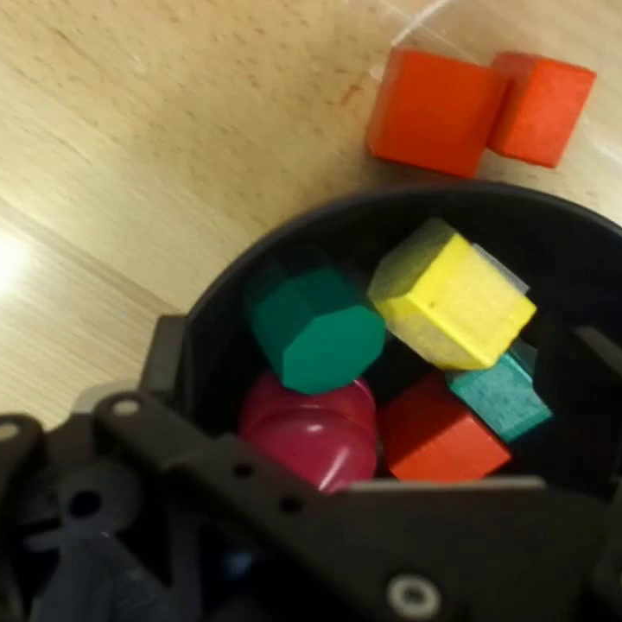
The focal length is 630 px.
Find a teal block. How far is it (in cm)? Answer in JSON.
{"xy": [500, 397], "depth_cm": 22.8}
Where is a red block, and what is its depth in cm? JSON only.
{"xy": [442, 433], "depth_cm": 23.4}
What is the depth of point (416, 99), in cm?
19.2
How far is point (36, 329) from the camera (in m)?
0.263
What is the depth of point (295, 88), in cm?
21.8
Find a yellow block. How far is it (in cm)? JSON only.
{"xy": [457, 298], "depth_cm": 20.4}
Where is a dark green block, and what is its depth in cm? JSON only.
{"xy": [316, 333], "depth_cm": 20.1}
